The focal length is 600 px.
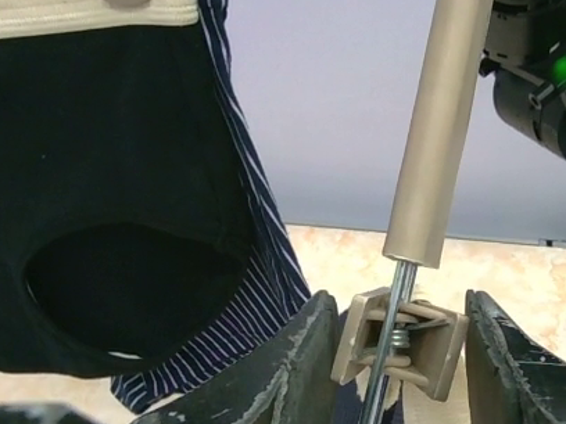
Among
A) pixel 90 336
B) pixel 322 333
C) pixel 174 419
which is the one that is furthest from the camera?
pixel 90 336

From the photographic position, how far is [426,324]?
130mm

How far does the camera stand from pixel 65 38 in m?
0.275

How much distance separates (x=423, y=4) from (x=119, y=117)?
1.795 ft

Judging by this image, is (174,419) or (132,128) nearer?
(174,419)

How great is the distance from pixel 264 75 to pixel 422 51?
226 mm

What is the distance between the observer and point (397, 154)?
33.35 inches

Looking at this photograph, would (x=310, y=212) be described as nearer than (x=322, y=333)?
No

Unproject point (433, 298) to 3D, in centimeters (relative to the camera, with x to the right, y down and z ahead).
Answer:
(18.4, 10.6, 71.5)

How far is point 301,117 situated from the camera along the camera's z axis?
0.872m

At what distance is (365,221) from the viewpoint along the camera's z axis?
36.43 inches

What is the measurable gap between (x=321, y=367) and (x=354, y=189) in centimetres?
79.8

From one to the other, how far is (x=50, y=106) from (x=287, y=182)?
2.151 ft

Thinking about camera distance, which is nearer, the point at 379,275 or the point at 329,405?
the point at 329,405

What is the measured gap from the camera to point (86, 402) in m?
0.655

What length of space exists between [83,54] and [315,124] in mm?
610

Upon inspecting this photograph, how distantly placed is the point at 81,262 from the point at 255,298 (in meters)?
0.093

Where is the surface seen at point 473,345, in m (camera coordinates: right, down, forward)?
(0.040, 0.028, 0.121)

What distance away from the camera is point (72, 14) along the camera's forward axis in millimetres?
269

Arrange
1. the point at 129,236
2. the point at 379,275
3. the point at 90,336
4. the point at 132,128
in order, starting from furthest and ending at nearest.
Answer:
the point at 379,275 → the point at 90,336 → the point at 129,236 → the point at 132,128

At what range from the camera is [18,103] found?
0.297 m

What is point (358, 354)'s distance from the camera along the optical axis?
0.425ft

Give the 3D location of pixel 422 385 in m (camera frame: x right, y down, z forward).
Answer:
(0.031, 0.038, 0.128)
